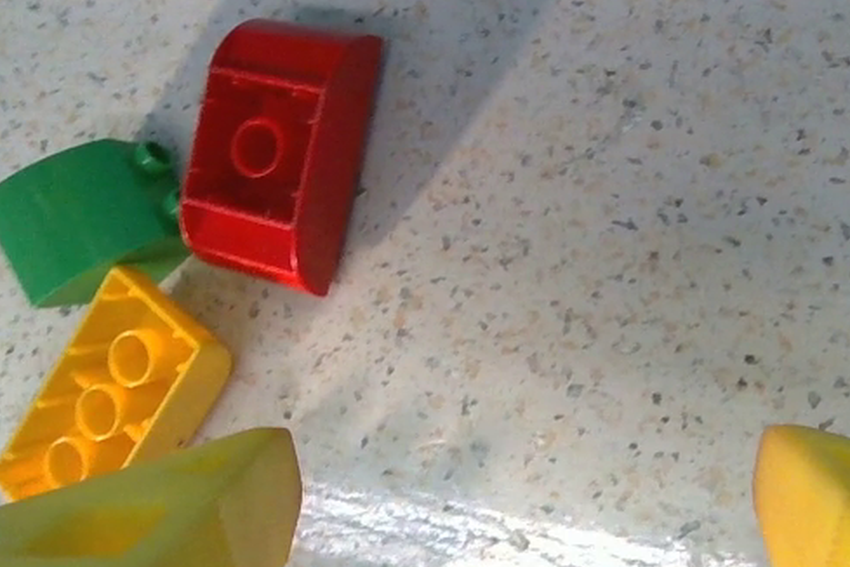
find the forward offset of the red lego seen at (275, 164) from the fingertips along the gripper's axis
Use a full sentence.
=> The forward distance from the fingertips along the gripper's pointing direction to the red lego seen at (275, 164) is 7.0 centimeters.
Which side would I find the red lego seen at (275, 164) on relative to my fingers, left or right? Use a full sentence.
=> Relative to the end effector, the red lego seen at (275, 164) falls on the left.
